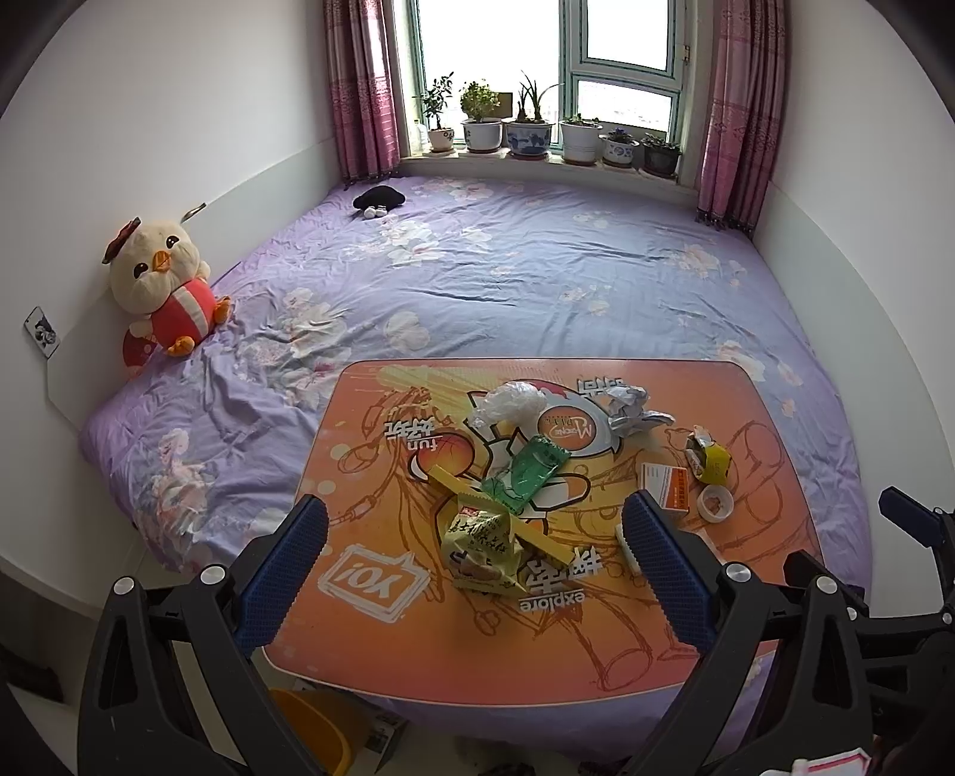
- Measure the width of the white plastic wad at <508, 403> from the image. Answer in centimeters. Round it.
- Roughly 4 cm.
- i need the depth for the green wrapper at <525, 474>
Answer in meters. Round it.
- Roughly 0.34 m.
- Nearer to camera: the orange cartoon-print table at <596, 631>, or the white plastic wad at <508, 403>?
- The orange cartoon-print table.
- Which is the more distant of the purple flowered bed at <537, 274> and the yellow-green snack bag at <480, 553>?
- The purple flowered bed.
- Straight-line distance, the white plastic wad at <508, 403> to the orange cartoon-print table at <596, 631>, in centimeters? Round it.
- Roughly 23 cm.
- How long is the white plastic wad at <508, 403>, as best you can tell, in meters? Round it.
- Roughly 0.07 m.
